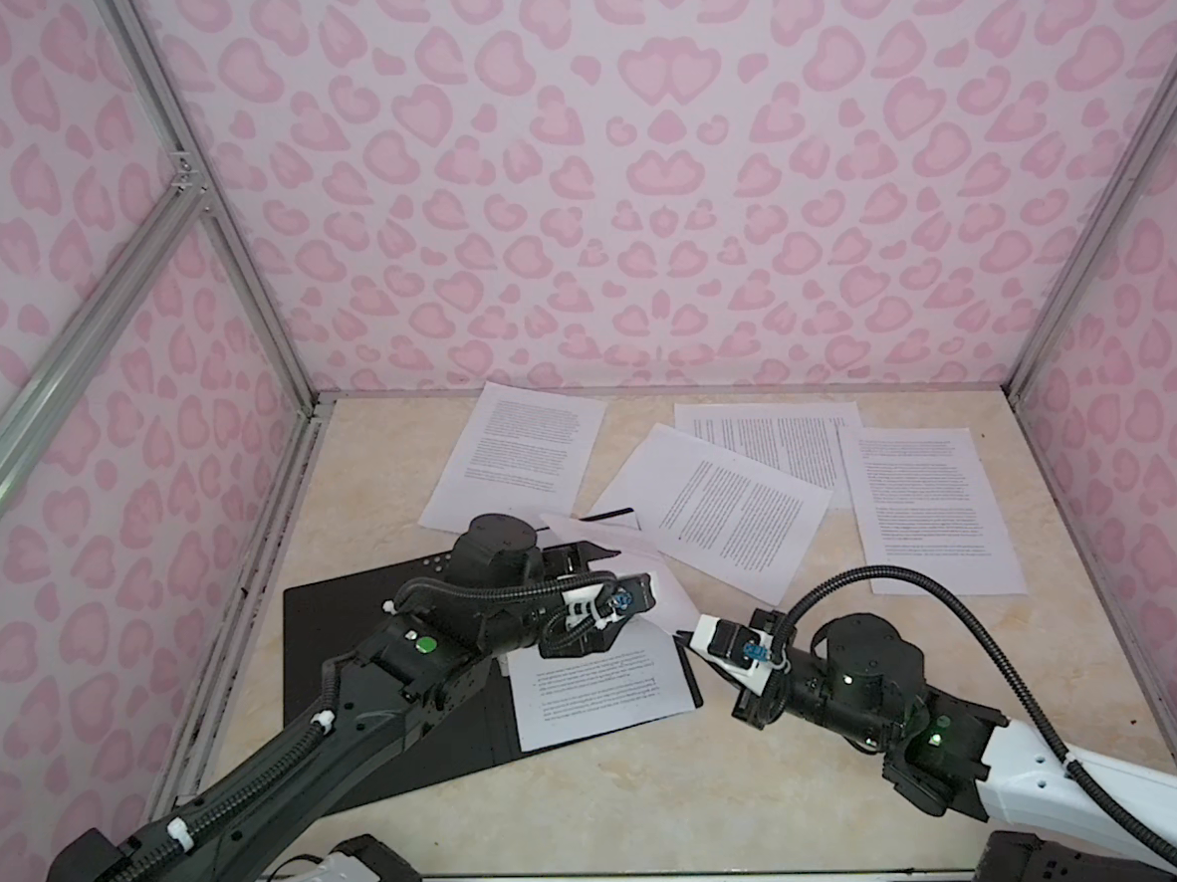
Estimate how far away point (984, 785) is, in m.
0.548
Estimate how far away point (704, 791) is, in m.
0.837
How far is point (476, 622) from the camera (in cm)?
59.0
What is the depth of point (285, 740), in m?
0.487
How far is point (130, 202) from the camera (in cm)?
85.6
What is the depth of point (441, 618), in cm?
60.7
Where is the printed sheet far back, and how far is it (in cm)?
(823, 436), 117.5 cm
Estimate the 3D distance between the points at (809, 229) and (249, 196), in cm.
76.4
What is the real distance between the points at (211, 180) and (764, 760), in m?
0.994
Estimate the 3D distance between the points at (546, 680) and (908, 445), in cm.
66.2
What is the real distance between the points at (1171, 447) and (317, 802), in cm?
103.5
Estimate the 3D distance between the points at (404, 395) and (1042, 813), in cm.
104.4
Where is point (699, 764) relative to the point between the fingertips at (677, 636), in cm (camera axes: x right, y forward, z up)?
3.4, 12.5, -17.7
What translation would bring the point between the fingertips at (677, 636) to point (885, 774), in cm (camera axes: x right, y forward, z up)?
16.0, -12.6, -8.2
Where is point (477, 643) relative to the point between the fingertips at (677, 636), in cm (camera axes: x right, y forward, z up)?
-17.0, -13.8, 2.8
